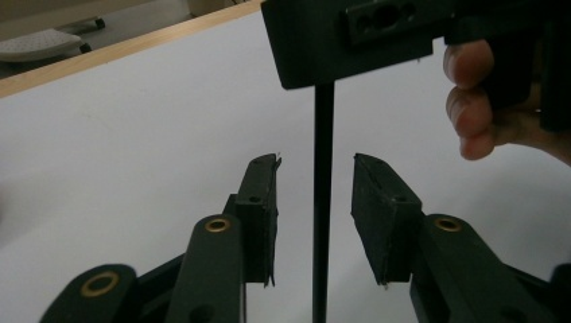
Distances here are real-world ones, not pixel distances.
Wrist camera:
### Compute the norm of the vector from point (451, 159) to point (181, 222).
230 mm

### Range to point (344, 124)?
285 mm

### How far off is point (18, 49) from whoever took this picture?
1458 mm

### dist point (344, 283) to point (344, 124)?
153 mm

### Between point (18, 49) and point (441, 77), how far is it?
1947 mm

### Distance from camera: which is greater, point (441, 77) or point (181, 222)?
Point (441, 77)

